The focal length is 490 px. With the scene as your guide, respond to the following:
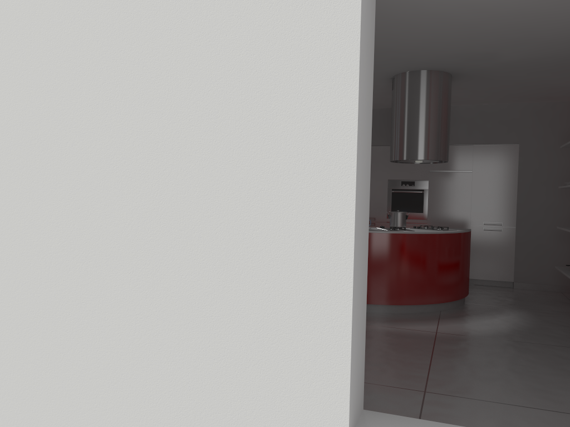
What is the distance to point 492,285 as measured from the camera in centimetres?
711

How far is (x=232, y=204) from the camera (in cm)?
202

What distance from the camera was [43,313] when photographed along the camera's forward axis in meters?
2.38

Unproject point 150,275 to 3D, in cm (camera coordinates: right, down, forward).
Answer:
(-59, 27, 216)

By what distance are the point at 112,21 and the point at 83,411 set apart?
179 cm

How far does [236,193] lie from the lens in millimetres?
2014

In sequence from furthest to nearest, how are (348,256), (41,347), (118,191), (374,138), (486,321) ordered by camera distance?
1. (374,138)
2. (486,321)
3. (41,347)
4. (118,191)
5. (348,256)

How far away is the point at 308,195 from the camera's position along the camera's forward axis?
1912 millimetres

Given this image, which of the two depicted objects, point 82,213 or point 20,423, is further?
point 20,423

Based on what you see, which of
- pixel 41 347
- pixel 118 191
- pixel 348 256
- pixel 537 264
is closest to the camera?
pixel 348 256

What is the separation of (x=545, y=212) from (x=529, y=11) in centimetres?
399

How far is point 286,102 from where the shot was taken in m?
1.93

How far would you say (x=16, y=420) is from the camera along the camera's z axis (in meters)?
2.45

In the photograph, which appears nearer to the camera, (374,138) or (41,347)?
(41,347)

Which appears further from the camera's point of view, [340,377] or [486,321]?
[486,321]

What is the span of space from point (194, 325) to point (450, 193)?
5.89 m

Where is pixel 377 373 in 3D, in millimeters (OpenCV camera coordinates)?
(646, 1122, 3461)

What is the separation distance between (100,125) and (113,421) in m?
1.35

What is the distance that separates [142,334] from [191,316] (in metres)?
0.26

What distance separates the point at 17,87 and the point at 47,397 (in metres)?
1.51

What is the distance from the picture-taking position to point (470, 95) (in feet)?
21.3

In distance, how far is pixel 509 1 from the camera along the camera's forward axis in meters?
3.40

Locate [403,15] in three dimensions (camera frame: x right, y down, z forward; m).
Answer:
(0.88, -1.48, 3.69)
